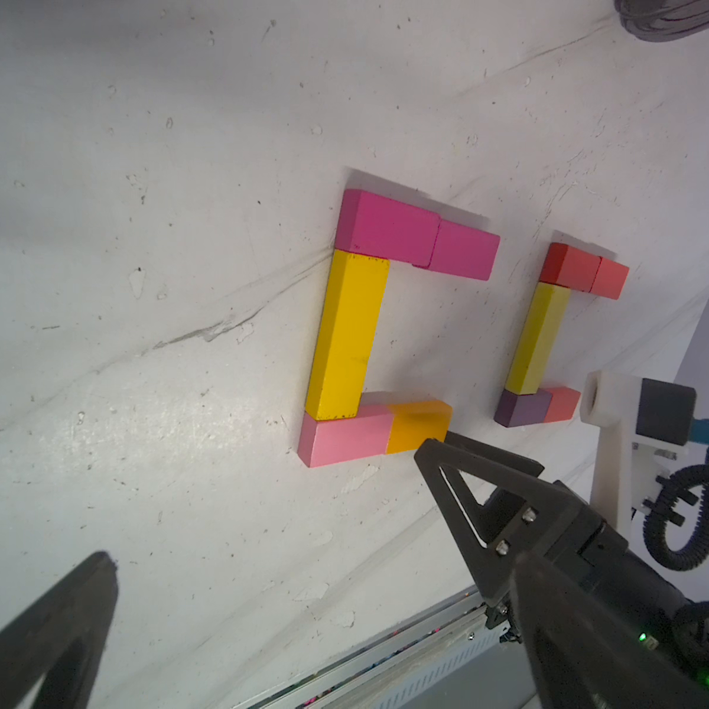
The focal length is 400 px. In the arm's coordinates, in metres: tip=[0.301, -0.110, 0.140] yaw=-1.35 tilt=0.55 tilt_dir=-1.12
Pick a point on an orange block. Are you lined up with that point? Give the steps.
Orange block: at (418, 424)
Spot straight below the gripper: (190, 384)
Offset right in the image ~ 0.143 m
Offset up in the image ~ -0.058 m
Image right, in the arm's axes = (cos(yaw), sin(yaw)) = (cos(-1.35), sin(-1.35)) = (0.219, -0.976)
Image up, in the arm's axes = (-sin(yaw), cos(yaw)) = (0.976, 0.219)
Move = offset right * image right + offset up * image up = 0.143 * (0.219, -0.976) + (-0.058) * (0.976, 0.219) = (-0.025, -0.152) m
New position = tip + move = (0.301, -0.110) + (-0.025, -0.152) = (0.276, -0.262) m
Length of the move = sqrt((-0.025)**2 + (-0.152)**2) = 0.154 m
Lined up (within 0.02 m)? 0.154 >= 0.02, so no
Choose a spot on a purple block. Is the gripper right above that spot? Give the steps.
Purple block: at (523, 409)
Spot straight below the gripper: (190, 384)
Offset right in the image ~ 0.272 m
Offset up in the image ~ -0.084 m
Image right, in the arm's axes = (cos(yaw), sin(yaw)) = (cos(-1.35), sin(-1.35)) = (0.219, -0.976)
Image up, in the arm's axes = (-sin(yaw), cos(yaw)) = (0.976, 0.219)
Move = offset right * image right + offset up * image up = 0.272 * (0.219, -0.976) + (-0.084) * (0.976, 0.219) = (-0.022, -0.284) m
New position = tip + move = (0.301, -0.110) + (-0.022, -0.284) = (0.279, -0.394) m
Length of the move = sqrt((-0.022)**2 + (-0.284)**2) = 0.285 m
Lined up (within 0.02 m)? 0.285 >= 0.02, so no
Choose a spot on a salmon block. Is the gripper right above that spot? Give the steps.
Salmon block: at (561, 404)
Spot straight below the gripper: (190, 384)
Offset right in the image ~ 0.338 m
Offset up in the image ~ -0.097 m
Image right, in the arm's axes = (cos(yaw), sin(yaw)) = (cos(-1.35), sin(-1.35)) = (0.219, -0.976)
Image up, in the arm's axes = (-sin(yaw), cos(yaw)) = (0.976, 0.219)
Move = offset right * image right + offset up * image up = 0.338 * (0.219, -0.976) + (-0.097) * (0.976, 0.219) = (-0.021, -0.351) m
New position = tip + move = (0.301, -0.110) + (-0.021, -0.351) = (0.280, -0.461) m
Length of the move = sqrt((-0.021)**2 + (-0.351)**2) = 0.352 m
Lined up (within 0.02 m)? 0.352 >= 0.02, so no
